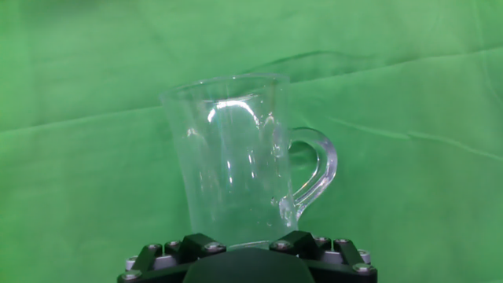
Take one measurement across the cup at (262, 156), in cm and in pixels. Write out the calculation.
Actual span ≈ 12.1 cm
Opposite edges: (183, 176), (329, 140)
Span in pixels = √((329 − 183)² + (176 − 140)²) = 150 px
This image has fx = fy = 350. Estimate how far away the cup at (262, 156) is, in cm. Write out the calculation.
Depth = focal length × actual span ÷ span in pixels = 350 × 12.1 ÷ 150 = 28.2 cm
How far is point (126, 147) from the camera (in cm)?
28.8
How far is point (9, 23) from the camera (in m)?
0.293
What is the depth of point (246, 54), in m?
0.289
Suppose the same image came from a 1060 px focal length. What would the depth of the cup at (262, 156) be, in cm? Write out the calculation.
Depth = focal length × actual span ÷ span in pixels = 1060 × 12.1 ÷ 150 = 85.5 cm
